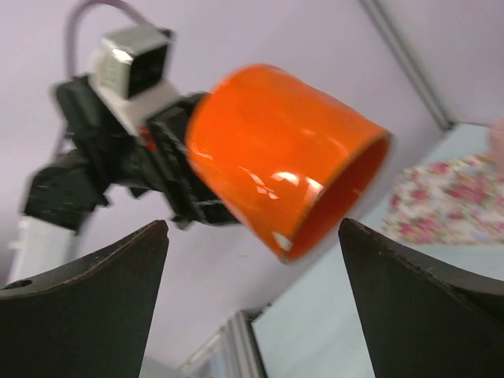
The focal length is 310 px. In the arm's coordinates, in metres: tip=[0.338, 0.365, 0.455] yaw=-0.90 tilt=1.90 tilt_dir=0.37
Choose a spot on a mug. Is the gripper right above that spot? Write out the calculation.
Mug: pixel (276, 150)
Going straight down, the gripper lands at: (266, 238)
Offset right in the image ≈ 0.032 m
Offset up in the image ≈ 0.008 m
Image right, in the arm's axes = (cos(yaw), sin(yaw)) = (cos(-0.90), sin(-0.90)) = (0.622, -0.783)
Image up, in the arm's axes = (-sin(yaw), cos(yaw)) = (0.783, 0.622)
Move = offset right × image right + offset up × image up = 0.032 × (0.622, -0.783) + 0.008 × (0.783, 0.622) = (0.026, -0.020) m
Target = tip + move = (0.338, 0.365) + (0.026, -0.020) = (0.364, 0.345) m
Distance to move = √(0.026² + (-0.020)²) = 0.033 m
Lined up (within 0.02 m)? 0.033 ≥ 0.02, so no
